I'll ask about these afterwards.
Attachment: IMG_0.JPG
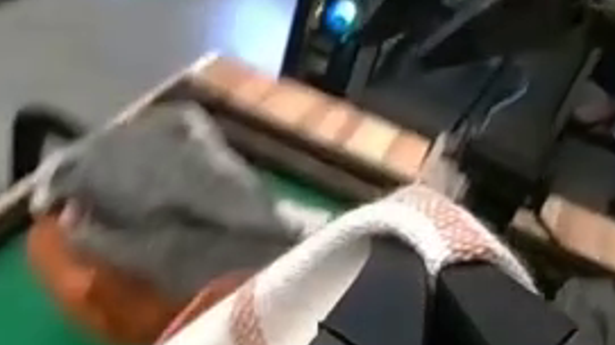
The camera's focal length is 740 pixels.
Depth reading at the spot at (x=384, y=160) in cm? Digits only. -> 86.5
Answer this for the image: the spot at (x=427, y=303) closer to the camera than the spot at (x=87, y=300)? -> yes
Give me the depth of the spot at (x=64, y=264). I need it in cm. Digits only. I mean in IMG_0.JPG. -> 58.6
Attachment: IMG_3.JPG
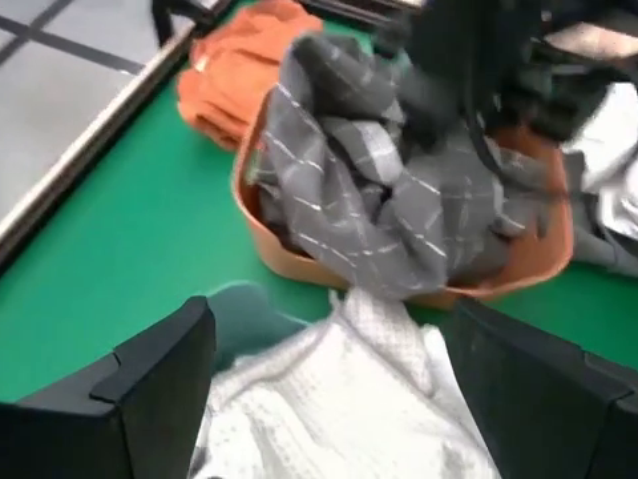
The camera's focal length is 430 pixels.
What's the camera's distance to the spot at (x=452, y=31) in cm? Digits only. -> 23.8
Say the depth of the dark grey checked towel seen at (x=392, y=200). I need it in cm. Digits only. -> 31.9
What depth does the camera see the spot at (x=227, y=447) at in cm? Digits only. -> 25.3
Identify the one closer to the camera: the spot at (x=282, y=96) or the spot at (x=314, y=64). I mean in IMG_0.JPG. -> spot at (x=282, y=96)
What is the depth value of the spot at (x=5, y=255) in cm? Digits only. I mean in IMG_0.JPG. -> 63.8
